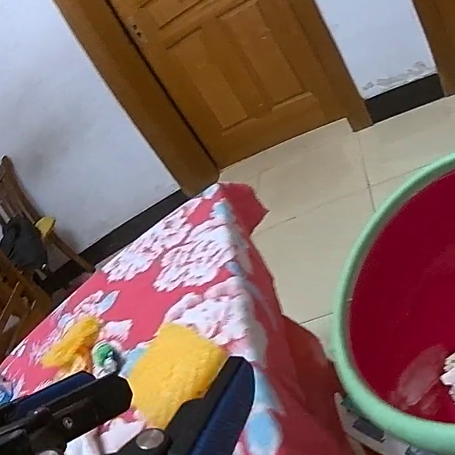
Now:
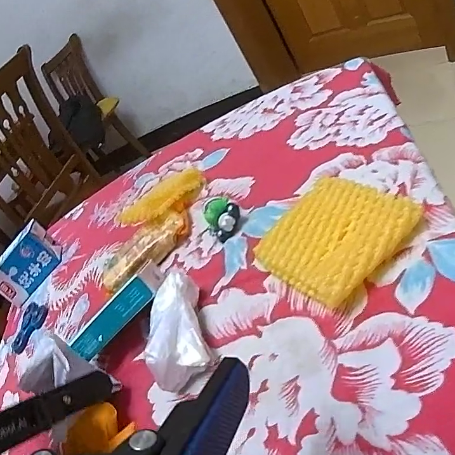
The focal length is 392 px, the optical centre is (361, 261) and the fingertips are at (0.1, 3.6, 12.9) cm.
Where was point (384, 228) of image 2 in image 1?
[192, 369]
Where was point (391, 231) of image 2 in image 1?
[196, 370]
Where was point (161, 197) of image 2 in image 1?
[68, 344]
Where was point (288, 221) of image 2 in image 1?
[141, 366]
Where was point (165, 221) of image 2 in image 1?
[73, 365]
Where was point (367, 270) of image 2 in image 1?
[182, 403]
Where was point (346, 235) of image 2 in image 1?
[172, 376]
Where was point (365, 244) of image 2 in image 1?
[180, 383]
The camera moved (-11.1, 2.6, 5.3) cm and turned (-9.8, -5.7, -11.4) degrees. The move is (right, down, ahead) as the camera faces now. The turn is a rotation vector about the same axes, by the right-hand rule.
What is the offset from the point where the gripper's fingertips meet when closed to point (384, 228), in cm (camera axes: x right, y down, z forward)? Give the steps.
Match in image 1: (192, 369)
Lens distortion: too large to triangulate
Estimated depth ≈ 20.9 cm
Right of the camera = (x - centre x) * depth / focal length = (384 - 361) * 20.9 / 392 = 1.2 cm
Down from the camera = (y - centre y) * depth / focal length = (228 - 261) * 20.9 / 392 = -1.8 cm
From the fingertips = (right, down, depth) - fingertips = (1.2, -1.8, 20.9) - (0.1, 3.6, 12.9) = (1.1, -5.4, 8.0) cm
Between the fingers? no
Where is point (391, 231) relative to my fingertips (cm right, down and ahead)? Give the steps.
Match in image 1: (196, 370)
Lens distortion: too large to triangulate
Estimated depth ≈ 20.6 cm
Right of the camera = (x - centre x) * depth / focal length = (391 - 361) * 20.6 / 392 = 1.6 cm
Down from the camera = (y - centre y) * depth / focal length = (231 - 261) * 20.6 / 392 = -1.6 cm
From the fingertips = (right, down, depth) - fingertips = (1.6, -1.6, 20.6) - (0.1, 3.6, 12.9) = (1.5, -5.2, 7.7) cm
Between the fingers? no
